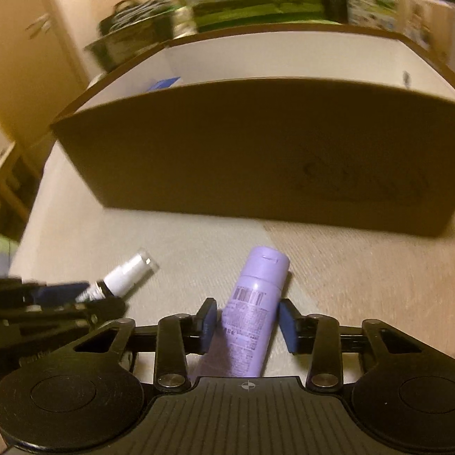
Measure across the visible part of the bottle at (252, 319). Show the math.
Real size ≈ 2.7 cm
Edge pixels: (224, 307), (271, 328)
Size in the image = √((271 − 224)² + (328 − 307)²) = 51 px
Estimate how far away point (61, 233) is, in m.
0.25
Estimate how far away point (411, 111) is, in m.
0.11
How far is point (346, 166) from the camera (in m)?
0.15
